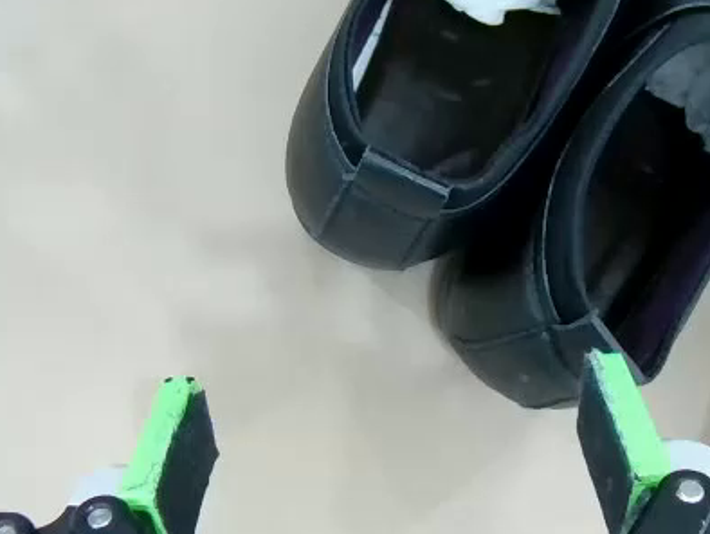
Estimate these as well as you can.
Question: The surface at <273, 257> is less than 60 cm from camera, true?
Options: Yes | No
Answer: Yes

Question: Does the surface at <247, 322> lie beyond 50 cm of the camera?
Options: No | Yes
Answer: No

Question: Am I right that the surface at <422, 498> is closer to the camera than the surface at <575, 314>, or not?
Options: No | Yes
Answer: No

